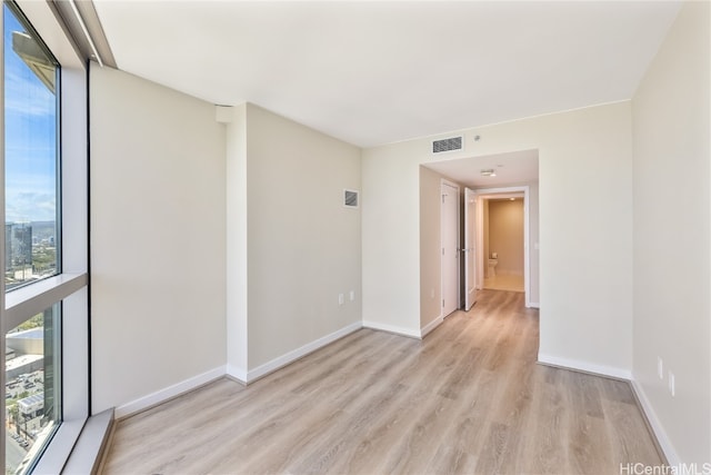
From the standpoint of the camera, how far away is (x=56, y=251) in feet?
6.47

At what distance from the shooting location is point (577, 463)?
1.79 m

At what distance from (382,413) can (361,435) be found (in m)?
0.29

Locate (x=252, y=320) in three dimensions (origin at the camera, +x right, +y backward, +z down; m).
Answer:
(-0.91, -2.79, 0.74)

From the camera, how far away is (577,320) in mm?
2979

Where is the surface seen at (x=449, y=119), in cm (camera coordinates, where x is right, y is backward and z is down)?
(96, -321, -120)

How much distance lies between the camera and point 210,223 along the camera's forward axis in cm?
275

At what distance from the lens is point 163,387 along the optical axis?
8.04 ft

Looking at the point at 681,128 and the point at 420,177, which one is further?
the point at 420,177

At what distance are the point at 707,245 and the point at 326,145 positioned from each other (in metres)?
3.18

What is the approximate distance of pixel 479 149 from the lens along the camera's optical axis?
343 centimetres

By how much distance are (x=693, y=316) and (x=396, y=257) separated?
110 inches

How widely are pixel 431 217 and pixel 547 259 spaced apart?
1.51 meters

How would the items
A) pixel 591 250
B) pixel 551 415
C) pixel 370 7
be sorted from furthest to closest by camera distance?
pixel 591 250 > pixel 551 415 > pixel 370 7

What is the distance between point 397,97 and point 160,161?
6.44 feet

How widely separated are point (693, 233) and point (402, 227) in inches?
107

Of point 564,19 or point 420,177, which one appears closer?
point 564,19

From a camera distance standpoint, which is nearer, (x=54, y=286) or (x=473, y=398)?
(x=54, y=286)

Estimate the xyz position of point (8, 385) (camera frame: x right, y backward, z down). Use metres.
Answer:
(-1.66, -1.51, 0.71)

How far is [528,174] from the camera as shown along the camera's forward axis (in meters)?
4.39

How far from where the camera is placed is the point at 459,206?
17.5 ft

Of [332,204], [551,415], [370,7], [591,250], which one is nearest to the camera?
[370,7]

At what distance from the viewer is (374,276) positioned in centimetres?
425
